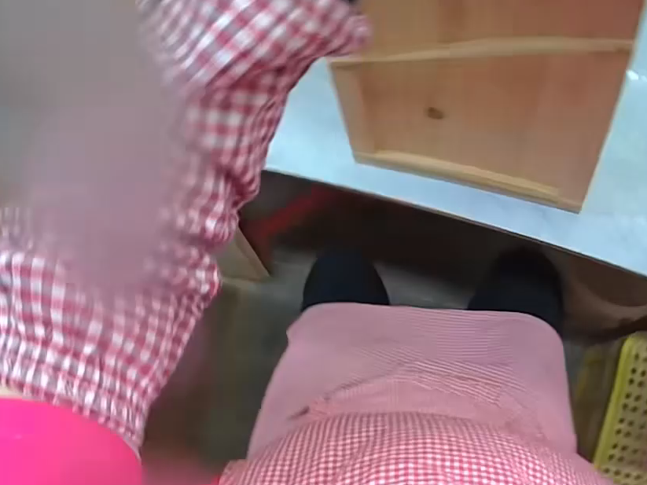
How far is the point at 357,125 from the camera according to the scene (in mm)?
449

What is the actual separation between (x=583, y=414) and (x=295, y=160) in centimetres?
73.9

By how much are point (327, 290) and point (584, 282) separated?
42.4 centimetres

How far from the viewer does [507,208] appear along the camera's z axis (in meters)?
0.46

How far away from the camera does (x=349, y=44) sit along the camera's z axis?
181 millimetres

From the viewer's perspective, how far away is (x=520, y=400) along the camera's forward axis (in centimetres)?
50.1

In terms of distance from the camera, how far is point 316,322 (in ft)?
2.13

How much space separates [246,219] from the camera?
112.4 cm

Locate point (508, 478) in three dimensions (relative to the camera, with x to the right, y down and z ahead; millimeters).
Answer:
(80, 103, 183)

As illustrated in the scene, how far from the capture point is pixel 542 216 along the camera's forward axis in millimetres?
445

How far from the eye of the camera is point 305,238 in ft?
4.29

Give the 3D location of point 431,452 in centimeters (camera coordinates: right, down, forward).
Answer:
(4.8, 9.5, 20.1)

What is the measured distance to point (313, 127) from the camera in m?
0.57

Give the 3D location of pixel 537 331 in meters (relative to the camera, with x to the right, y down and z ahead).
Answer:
(0.276, 0.111, 0.577)
